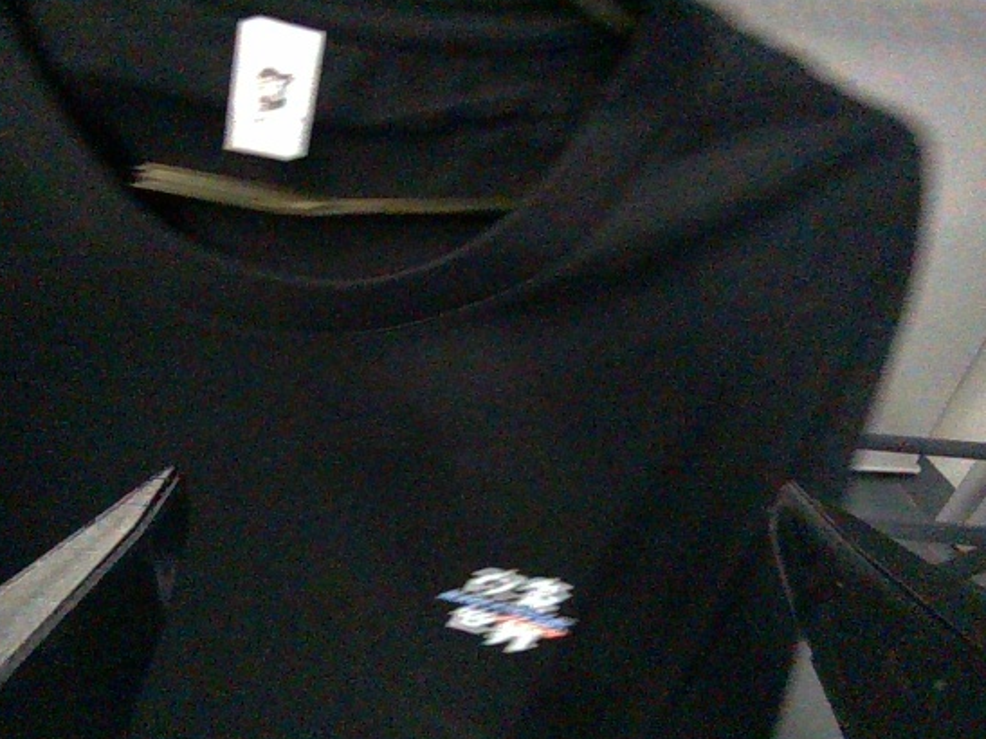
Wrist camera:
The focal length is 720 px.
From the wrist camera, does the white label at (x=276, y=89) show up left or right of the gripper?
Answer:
Looks like left.
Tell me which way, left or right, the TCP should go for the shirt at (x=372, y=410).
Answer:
I'm going with left.
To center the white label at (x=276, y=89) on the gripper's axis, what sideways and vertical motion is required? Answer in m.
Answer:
Move the gripper 0.043 meters left and 0.038 meters up.
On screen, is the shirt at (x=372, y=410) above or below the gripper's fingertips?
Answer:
The shirt at (x=372, y=410) appears above the gripper's fingertips in the photo.
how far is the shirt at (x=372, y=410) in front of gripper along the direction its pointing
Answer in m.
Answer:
0.110 meters.
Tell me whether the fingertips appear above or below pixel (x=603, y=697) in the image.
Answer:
In the image, the fingertips are above pixel (x=603, y=697).
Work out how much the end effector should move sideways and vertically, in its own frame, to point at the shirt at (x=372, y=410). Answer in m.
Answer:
Aligning the claw with the shirt at (x=372, y=410) in the gripper's own frame takes 0.020 meters left and 0.055 meters down.
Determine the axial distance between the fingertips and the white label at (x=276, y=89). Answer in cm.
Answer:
12.1 centimeters from the fingertips.
